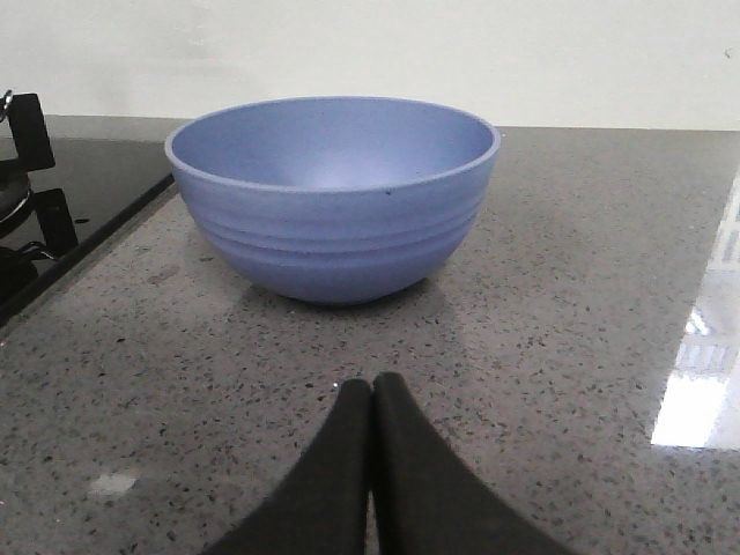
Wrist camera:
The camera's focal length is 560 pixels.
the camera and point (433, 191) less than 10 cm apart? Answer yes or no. No.
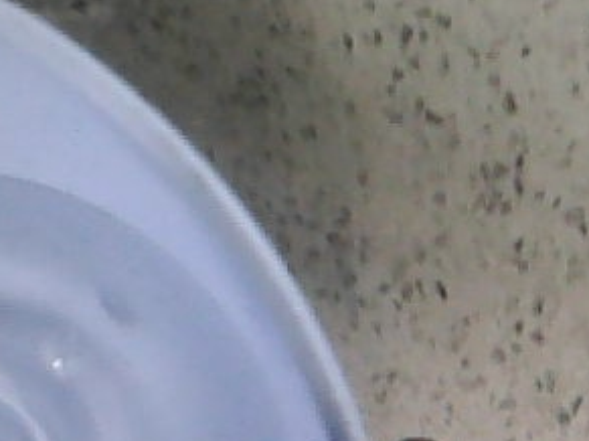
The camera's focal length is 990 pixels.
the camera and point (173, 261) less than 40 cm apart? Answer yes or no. Yes.
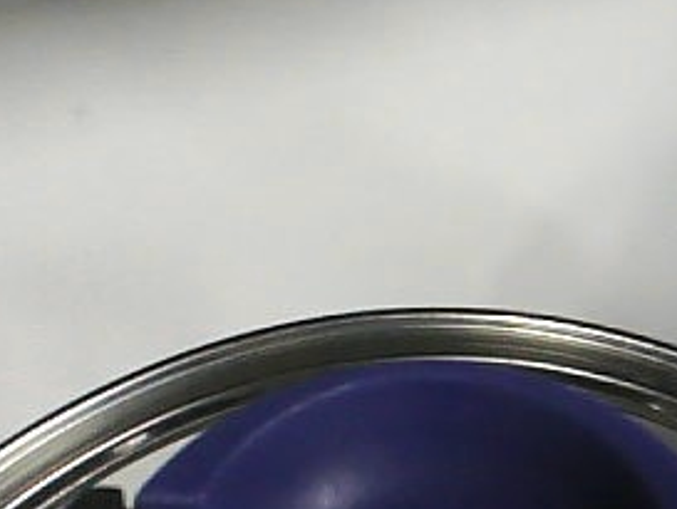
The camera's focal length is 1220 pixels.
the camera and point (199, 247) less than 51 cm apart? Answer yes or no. Yes.
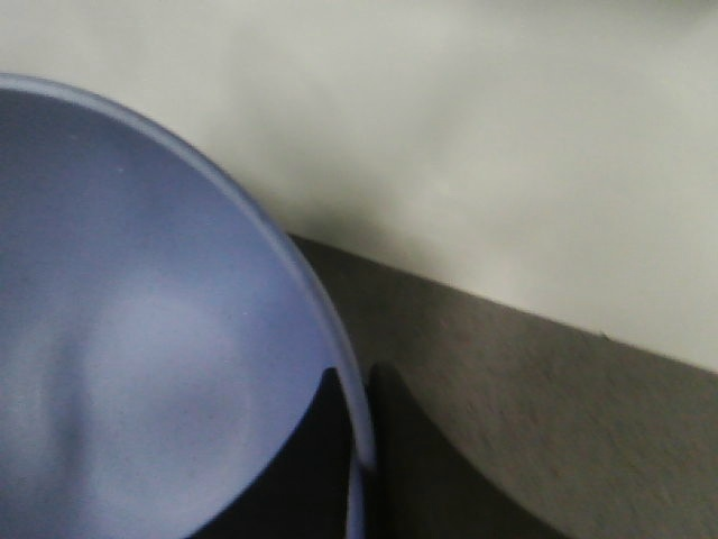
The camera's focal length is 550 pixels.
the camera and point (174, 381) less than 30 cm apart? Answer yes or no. Yes.
